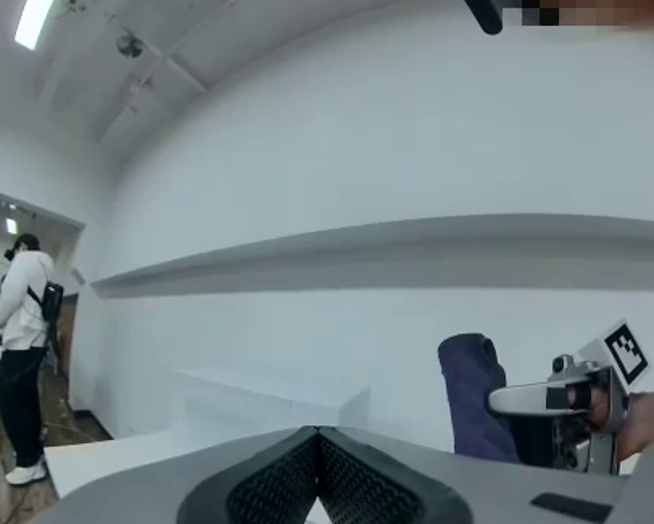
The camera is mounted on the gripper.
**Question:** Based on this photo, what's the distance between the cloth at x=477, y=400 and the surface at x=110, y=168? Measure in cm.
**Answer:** 383.0 centimetres

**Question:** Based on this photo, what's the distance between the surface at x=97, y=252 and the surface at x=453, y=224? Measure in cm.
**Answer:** 327.6 centimetres

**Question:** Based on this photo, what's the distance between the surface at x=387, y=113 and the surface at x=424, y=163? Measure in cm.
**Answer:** 29.5 centimetres

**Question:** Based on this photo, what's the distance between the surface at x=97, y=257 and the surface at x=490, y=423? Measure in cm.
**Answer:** 323.1 centimetres

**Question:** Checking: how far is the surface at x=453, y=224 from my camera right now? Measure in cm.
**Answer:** 67.5 centimetres

